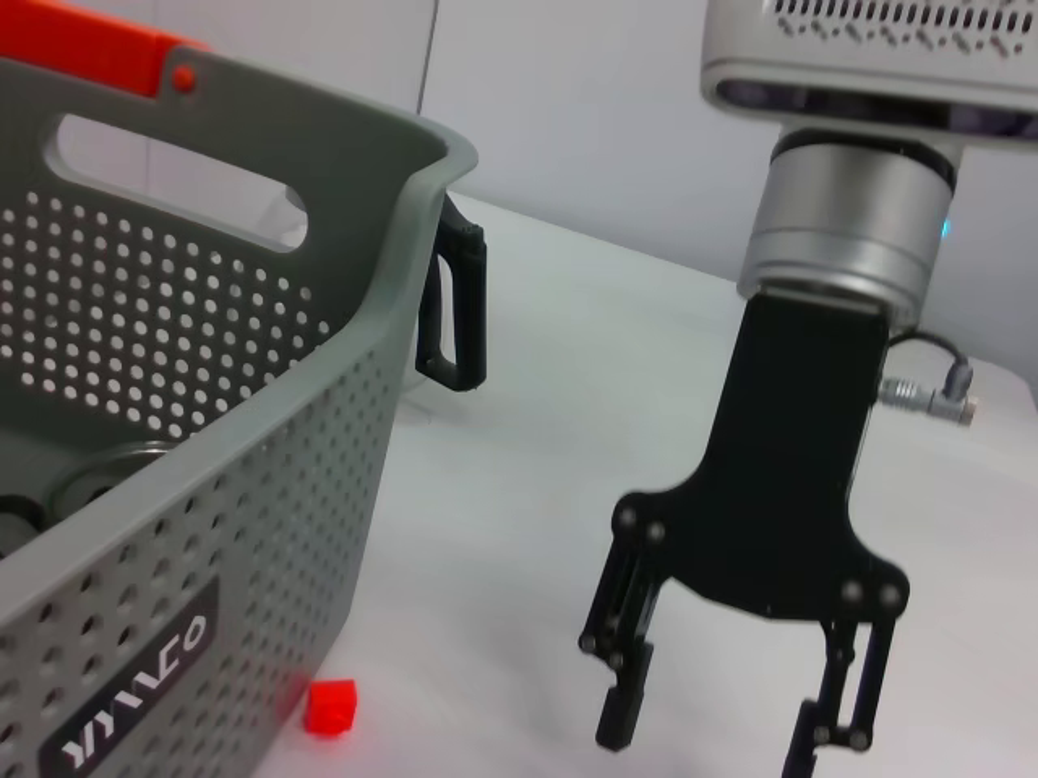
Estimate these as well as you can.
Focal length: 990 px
how wide would u say the small red cube located at (331, 707) is
In cm, please.
=> roughly 1.8 cm
Report the depth value at the small red cube located at (331, 707). In cm, please.
=> That's 34.2 cm.
